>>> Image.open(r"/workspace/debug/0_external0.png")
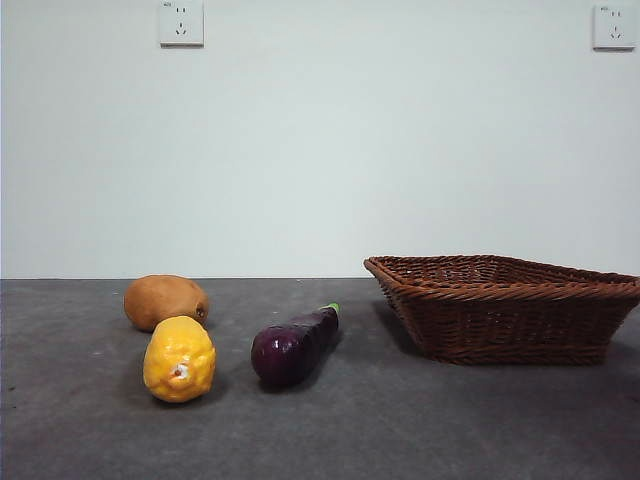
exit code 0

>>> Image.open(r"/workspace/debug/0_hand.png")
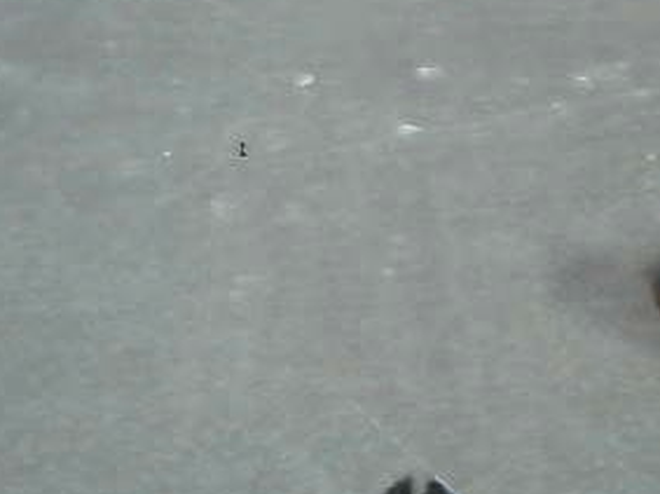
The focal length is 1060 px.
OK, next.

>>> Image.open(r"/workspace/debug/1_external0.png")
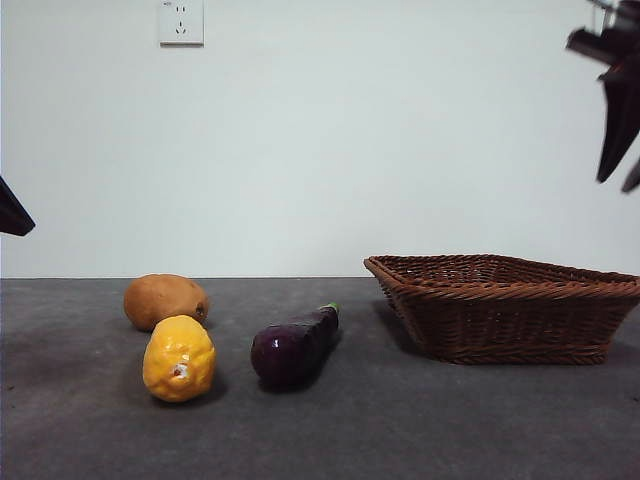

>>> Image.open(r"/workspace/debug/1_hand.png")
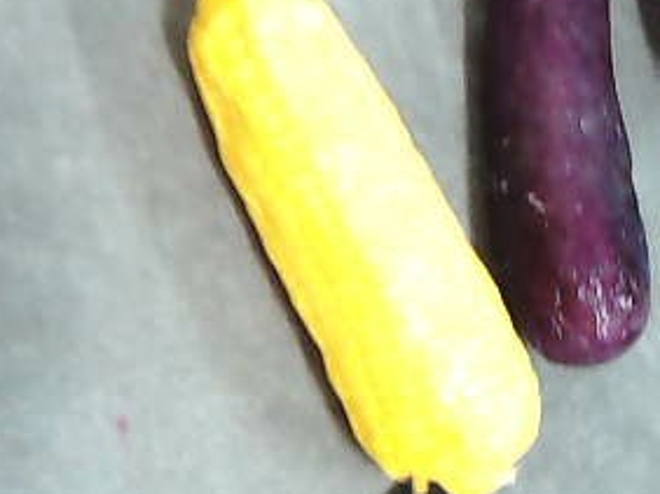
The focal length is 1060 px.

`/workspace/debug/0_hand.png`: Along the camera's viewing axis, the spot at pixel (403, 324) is 0.357 meters out.
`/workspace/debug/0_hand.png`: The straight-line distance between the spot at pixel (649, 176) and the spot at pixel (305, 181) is 0.144 meters.
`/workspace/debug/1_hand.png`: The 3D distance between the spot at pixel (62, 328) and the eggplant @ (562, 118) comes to 0.144 meters.
